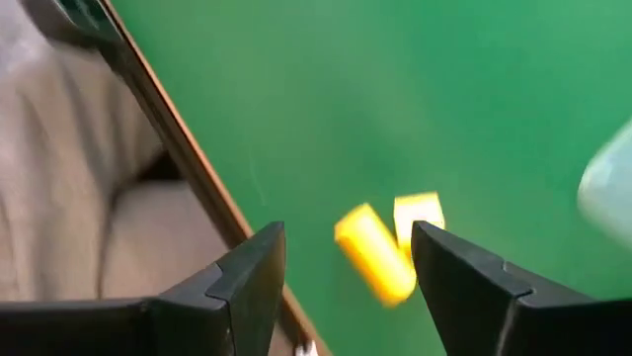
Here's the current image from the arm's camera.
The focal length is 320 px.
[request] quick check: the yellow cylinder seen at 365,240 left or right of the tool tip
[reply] Right.
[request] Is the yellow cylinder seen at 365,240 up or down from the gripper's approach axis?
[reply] Down.
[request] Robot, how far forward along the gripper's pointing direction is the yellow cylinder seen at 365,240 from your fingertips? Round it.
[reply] 10 centimetres.
